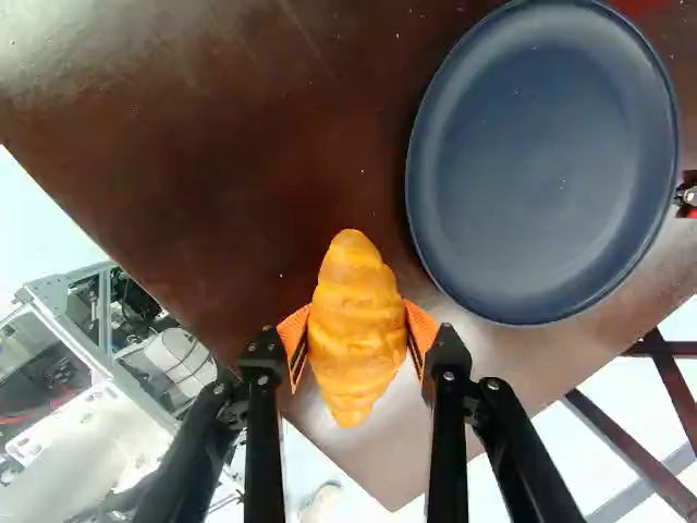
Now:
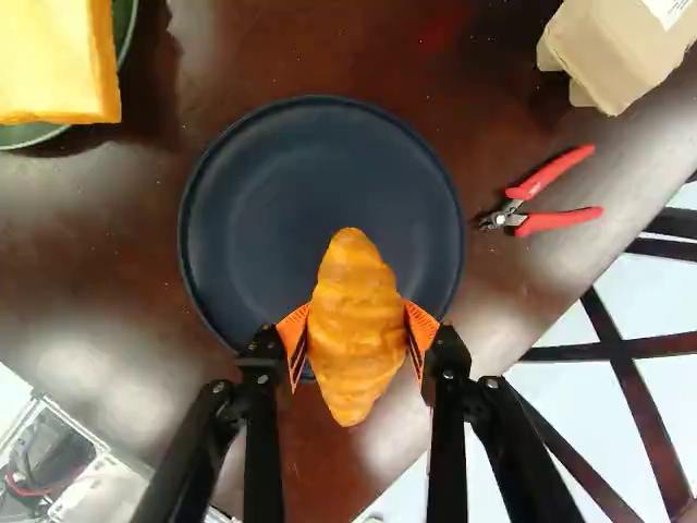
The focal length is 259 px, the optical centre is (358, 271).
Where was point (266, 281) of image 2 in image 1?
[475, 199]
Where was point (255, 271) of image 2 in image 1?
[468, 184]
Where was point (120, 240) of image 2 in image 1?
[325, 94]
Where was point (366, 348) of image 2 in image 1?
moved
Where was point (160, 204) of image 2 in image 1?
[392, 64]
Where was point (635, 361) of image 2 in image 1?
[676, 360]
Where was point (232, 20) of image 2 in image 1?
out of view
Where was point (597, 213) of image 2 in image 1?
out of view
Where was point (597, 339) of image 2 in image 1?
[639, 338]
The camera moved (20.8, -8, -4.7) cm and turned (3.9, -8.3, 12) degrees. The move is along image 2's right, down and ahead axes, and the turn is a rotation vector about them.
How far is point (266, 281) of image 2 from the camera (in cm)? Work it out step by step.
In image 1: (475, 199)
Lens distortion: small
With the camera's turn undone = (475, 199) rotated by (-3.9, 8.3, -12) degrees = (503, 185)
Disparity in x = 503 − 266 = 237 px
Pixels from centre = 503 − 358 = 145 px
Depth = (focal length × move right − pixels from centre × move ahead) ÷ disparity = (259 × 20.8 − 145 × (-4.7)) ÷ 237 = (5387.2 − (-681.5)) ÷ 237 = 6068.7 ÷ 237 = 25.6 cm
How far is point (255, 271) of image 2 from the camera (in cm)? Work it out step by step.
In image 1: (468, 184)
Lens distortion: small
With the camera's turn undone = (468, 184) rotated by (-3.9, 8.3, -12) degrees = (492, 172)
Disparity in x = 492 − 255 = 237 px
Pixels from centre = 492 − 358 = 134 px
Depth = (focal length × move right − pixels from centre × move ahead) ÷ disparity = (259 × 20.8 − 134 × (-4.7)) ÷ 237 = (5387.2 − (-629.8)) ÷ 237 = 6017 ÷ 237 = 25.4 cm
